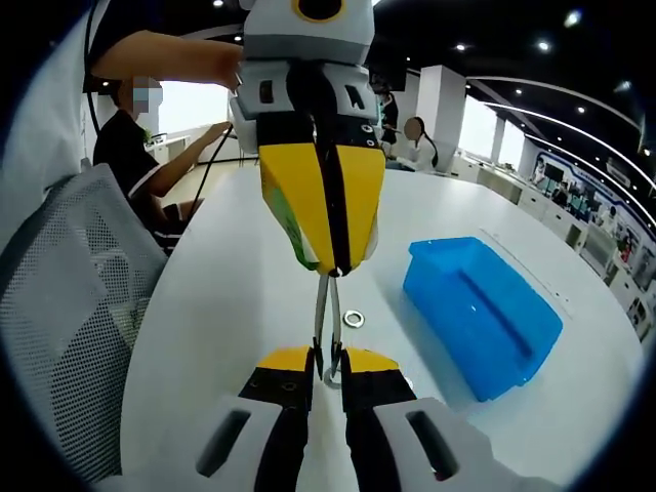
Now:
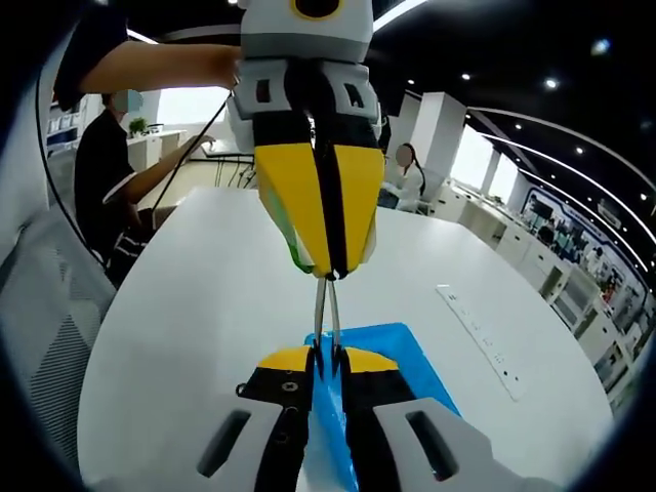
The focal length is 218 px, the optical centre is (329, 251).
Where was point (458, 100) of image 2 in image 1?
[456, 72]
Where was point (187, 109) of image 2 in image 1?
[187, 114]
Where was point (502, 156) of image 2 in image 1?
[507, 123]
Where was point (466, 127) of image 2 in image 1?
[468, 97]
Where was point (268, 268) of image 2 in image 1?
hidden
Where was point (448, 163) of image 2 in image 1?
[456, 134]
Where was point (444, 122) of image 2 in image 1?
[446, 94]
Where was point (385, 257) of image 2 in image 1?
[430, 206]
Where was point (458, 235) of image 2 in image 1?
[482, 192]
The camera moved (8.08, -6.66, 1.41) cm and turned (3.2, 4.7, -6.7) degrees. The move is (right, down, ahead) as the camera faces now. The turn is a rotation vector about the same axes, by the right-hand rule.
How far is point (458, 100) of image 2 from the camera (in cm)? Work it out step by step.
Match in image 1: (456, 72)
Lens distortion: too large to triangulate
Depth ≈ 289.1 cm
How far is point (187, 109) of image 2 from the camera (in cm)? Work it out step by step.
Match in image 1: (187, 114)
Lens distortion: too large to triangulate
Depth ≈ 290.8 cm
